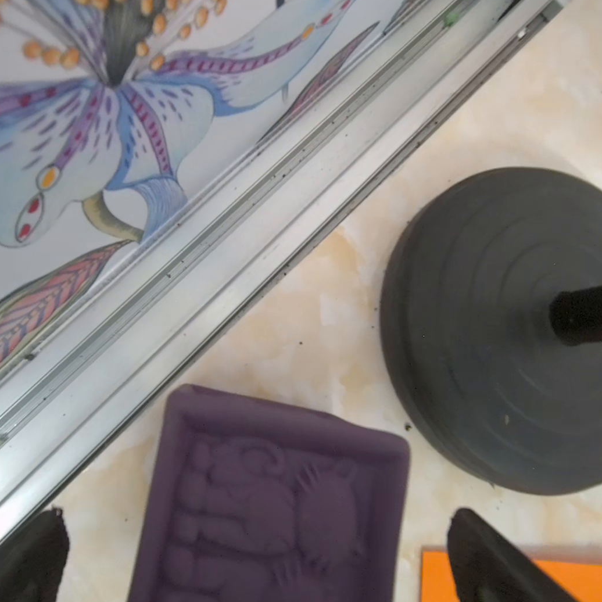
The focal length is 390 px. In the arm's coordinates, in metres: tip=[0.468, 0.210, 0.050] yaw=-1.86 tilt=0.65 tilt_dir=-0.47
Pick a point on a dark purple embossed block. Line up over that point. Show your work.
Dark purple embossed block: at (268, 545)
Spot straight below the gripper: (259, 534)
Error right in the image ≈ -0.001 m
Error up in the image ≈ 0.004 m
Image right, in the arm's axes = (cos(yaw), sin(yaw)) = (cos(-1.86), sin(-1.86)) = (-0.285, -0.958)
Image up, in the arm's axes = (-sin(yaw), cos(yaw)) = (0.958, -0.285)
Move = error right × image right + error up × image up = -0.001 × (-0.285, -0.958) + 0.004 × (0.958, -0.285) = (0.004, 0.000) m
New position = tip + move = (0.468, 0.210) + (0.004, 0.000) = (0.472, 0.210) m
Length of the move = √(0.004² + 0.000²) = 0.004 m
Lined up to begin with (within 0.02 m)? 0.004 < 0.02, so yes
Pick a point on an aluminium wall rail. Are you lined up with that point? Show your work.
Aluminium wall rail: at (128, 364)
Spot straight below the gripper: (259, 534)
Error right in the image ≈ -0.049 m
Error up in the image ≈ 0.042 m
Image right, in the arm's axes = (cos(yaw), sin(yaw)) = (cos(-1.86), sin(-1.86)) = (-0.285, -0.958)
Image up, in the arm's axes = (-sin(yaw), cos(yaw)) = (0.958, -0.285)
Move = error right × image right + error up × image up = -0.049 × (-0.285, -0.958) + 0.042 × (0.958, -0.285) = (0.054, 0.035) m
New position = tip + move = (0.468, 0.210) + (0.054, 0.035) = (0.522, 0.245) m
Length of the move = √(0.054² + 0.035²) = 0.064 m
Lined up (within 0.02 m)? 0.064 ≥ 0.02, so no
